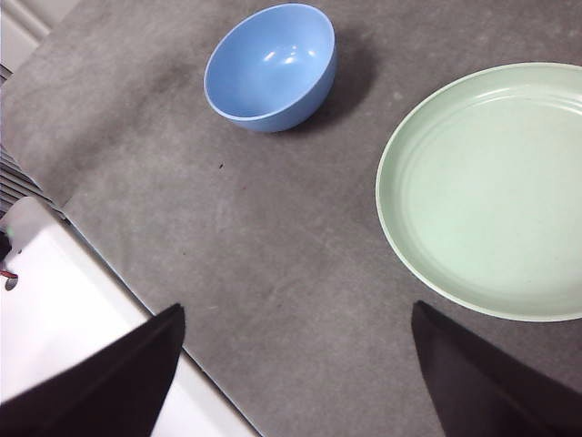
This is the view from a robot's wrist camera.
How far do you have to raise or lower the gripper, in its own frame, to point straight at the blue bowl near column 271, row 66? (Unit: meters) up: 0.064 m
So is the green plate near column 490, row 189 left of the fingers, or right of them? right
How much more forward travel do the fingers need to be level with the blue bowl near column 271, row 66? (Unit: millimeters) 382 mm
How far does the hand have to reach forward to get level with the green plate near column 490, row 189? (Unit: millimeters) 198 mm
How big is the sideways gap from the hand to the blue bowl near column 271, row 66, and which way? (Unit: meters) left: 0.030 m
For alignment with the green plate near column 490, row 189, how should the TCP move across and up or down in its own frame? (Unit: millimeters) right: 147 mm and down: 23 mm
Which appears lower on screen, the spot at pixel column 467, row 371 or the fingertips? the spot at pixel column 467, row 371
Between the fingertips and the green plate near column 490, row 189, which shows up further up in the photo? the green plate near column 490, row 189
